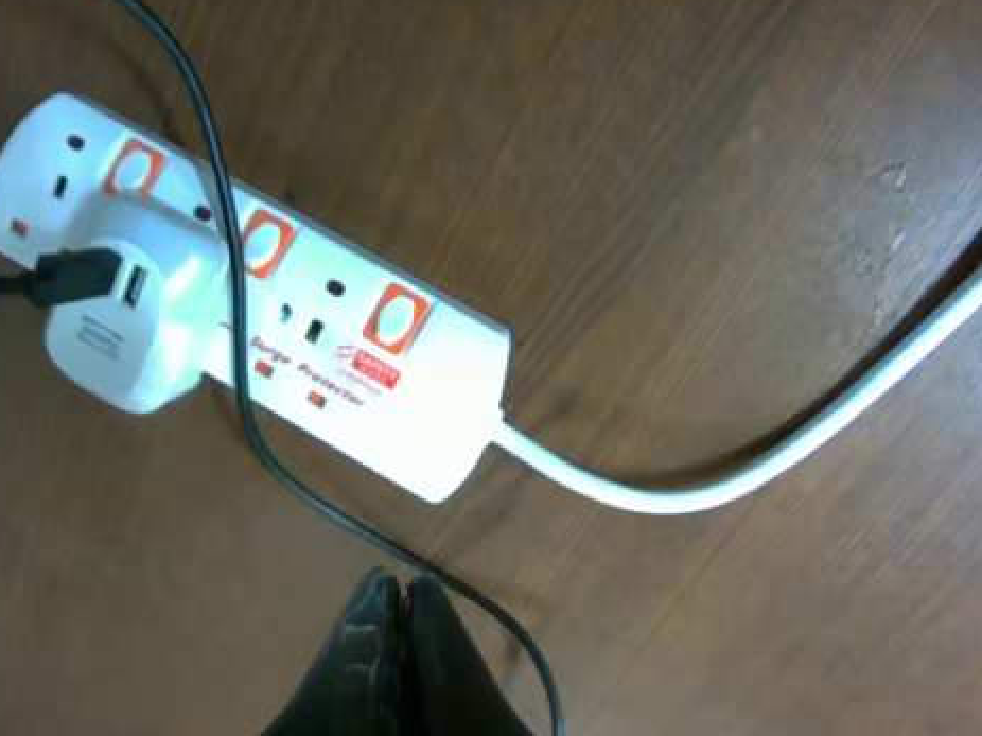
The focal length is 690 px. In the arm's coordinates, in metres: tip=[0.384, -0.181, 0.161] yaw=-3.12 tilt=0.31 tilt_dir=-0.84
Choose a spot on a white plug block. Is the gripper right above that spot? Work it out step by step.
White plug block: pixel (378, 368)
Spot straight below the gripper: (498, 371)
Offset right in the image: about -0.042 m
Offset up in the image: about 0.000 m
Image right, in the arm's axes = (cos(yaw), sin(yaw)) = (cos(-3.12), sin(-3.12)) = (-1.000, -0.022)
Image up, in the arm's axes = (-sin(yaw), cos(yaw)) = (0.022, -1.000)
Move = offset right * image right + offset up * image up = -0.042 * (-1.000, -0.022) + 0.000 * (0.022, -1.000) = (0.042, 0.001) m
Goal = tip + move = (0.384, -0.181) + (0.042, 0.001) = (0.426, -0.180) m
Distance to move = sqrt(0.042^2 + 0.001^2) = 0.042 m
Lined up (within 0.02 m)? 0.042 >= 0.02, so no
